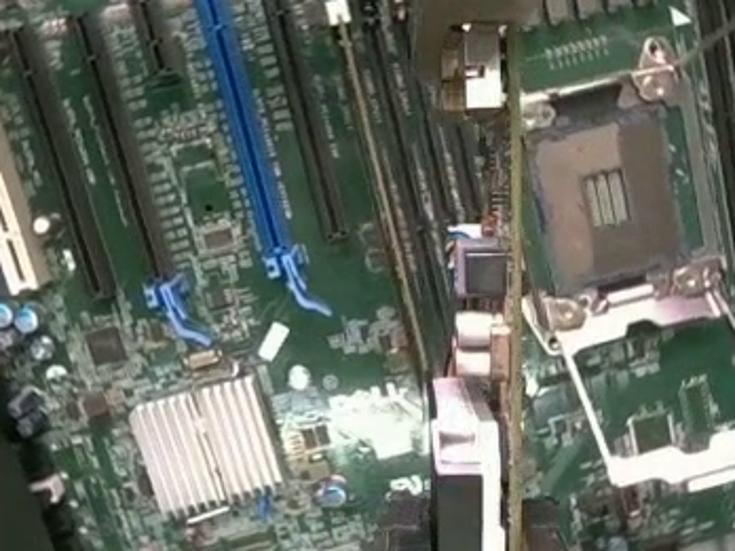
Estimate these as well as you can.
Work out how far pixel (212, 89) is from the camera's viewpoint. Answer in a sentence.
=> Pixel (212, 89) lies at roughly 28.0 cm from the camera.
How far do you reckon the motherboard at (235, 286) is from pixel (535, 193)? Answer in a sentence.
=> The real-world distance between the motherboard at (235, 286) and pixel (535, 193) is approximately 10.9 cm.
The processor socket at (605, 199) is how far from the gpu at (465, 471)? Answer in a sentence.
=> In the real scene, the gpu at (465, 471) and the processor socket at (605, 199) are separated by 18.0 cm, point to point.
